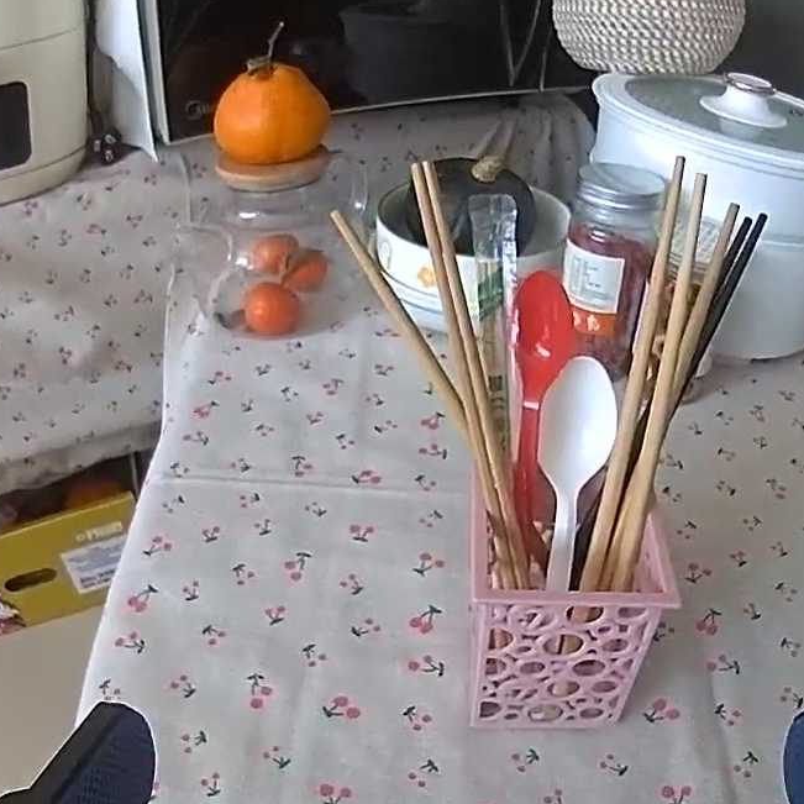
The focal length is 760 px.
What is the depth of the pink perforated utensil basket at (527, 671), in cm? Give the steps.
Physical span ~ 7.6 cm
Edges: (473, 611), (670, 611)
Span in pixels = 670 - 473 = 197 px
Depth = focal length * physical span / span in pixels = 760 * 7.6 / 197 = 29.3 cm
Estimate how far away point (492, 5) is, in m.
0.61
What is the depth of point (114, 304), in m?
0.63
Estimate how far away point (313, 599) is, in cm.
38.6
